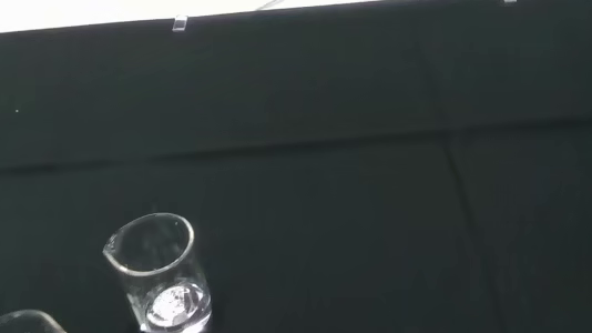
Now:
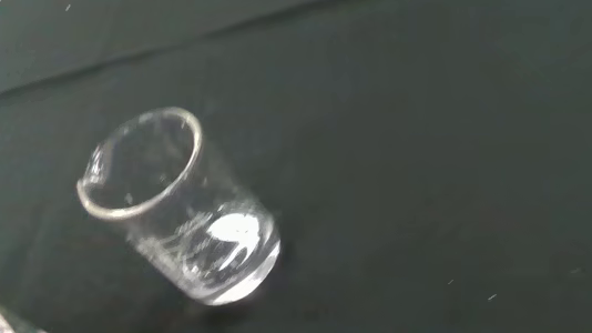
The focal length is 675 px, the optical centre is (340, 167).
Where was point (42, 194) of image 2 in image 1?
[14, 257]
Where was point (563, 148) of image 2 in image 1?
[390, 264]
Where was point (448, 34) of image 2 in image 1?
[325, 187]
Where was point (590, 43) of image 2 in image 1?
[407, 207]
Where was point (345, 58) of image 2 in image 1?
[257, 190]
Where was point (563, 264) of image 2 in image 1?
[386, 328]
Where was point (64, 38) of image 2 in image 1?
[20, 137]
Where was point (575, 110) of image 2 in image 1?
[397, 244]
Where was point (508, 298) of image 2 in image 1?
out of view
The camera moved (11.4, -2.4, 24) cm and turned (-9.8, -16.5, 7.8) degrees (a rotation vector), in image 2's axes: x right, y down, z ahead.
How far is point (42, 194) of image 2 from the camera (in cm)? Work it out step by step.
Same point in image 1: (14, 257)
Lens distortion: small
Corrected for the turn = (14, 257) rotated by (9.8, 16.5, -7.8) degrees = (238, 165)
Disparity in x = 238 − 42 = 196 px
Pixels from centre = 238 − 340 = -102 px
Depth = (focal length × move right − pixels from centre × move ahead) / disparity = (675 × 11.4 − (-102) × 24) / 196 = (7695 − (-2448)) / 196 = 10143 / 196 = 51.8 cm
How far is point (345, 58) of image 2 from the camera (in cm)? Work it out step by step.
Same point in image 1: (257, 190)
Lens distortion: small
Corrected for the turn = (257, 190) rotated by (9.8, 16.5, -7.8) degrees = (449, 71)
Disparity in x = 449 − 345 = 104 px
Pixels from centre = 449 − 340 = 109 px
Depth = (focal length × move right − pixels from centre × move ahead) / disparity = (675 × 11.4 − 109 × 24) / 104 = (7695 − 2616) / 104 = 5079 / 104 = 48.8 cm
